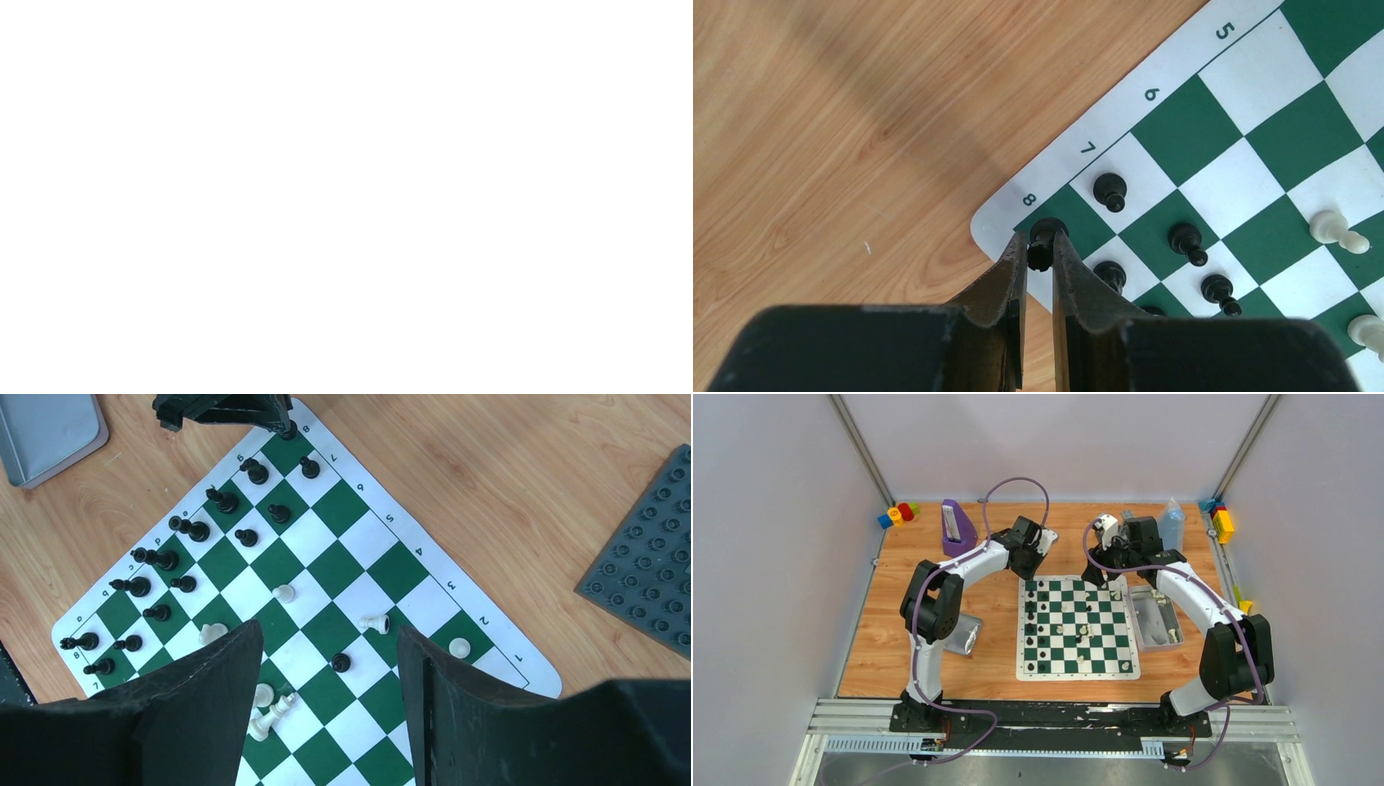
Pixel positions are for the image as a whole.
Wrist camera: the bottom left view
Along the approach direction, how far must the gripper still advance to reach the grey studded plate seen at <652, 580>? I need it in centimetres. 8.1
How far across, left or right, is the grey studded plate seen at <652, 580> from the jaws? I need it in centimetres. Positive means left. -22.7
